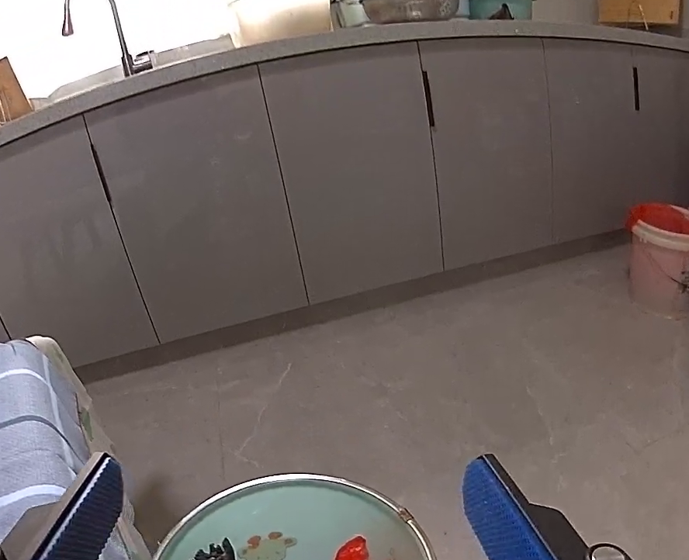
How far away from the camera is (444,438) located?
0.92m

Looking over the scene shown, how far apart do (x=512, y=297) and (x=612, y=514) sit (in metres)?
0.76

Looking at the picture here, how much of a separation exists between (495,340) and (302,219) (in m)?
0.58

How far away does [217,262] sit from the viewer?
119.5 centimetres

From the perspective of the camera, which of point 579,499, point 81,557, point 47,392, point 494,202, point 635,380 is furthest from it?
point 494,202

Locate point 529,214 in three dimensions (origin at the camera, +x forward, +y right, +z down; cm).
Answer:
(138.0, 56.4, -20.7)

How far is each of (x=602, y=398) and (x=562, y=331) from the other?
26.8 cm

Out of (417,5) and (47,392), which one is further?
(417,5)

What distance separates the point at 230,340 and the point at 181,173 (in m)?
0.48

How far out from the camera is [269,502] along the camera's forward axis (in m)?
0.38

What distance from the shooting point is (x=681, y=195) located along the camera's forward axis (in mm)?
1525

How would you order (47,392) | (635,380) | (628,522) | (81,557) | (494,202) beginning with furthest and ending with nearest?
1. (494,202)
2. (635,380)
3. (628,522)
4. (47,392)
5. (81,557)

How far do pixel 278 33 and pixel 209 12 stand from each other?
585 millimetres

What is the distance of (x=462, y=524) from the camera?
0.72 metres

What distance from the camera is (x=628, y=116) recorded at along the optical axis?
4.375 ft

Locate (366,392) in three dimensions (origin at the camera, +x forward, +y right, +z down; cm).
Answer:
(107.9, 5.3, 25.5)

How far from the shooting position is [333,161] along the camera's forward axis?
1170 millimetres

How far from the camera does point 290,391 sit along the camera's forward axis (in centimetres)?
111.4

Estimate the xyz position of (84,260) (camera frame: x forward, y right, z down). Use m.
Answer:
(1.091, -0.652, -0.063)

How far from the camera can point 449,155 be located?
1.24 metres

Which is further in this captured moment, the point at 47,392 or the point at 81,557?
the point at 47,392

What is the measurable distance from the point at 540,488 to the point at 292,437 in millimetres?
521
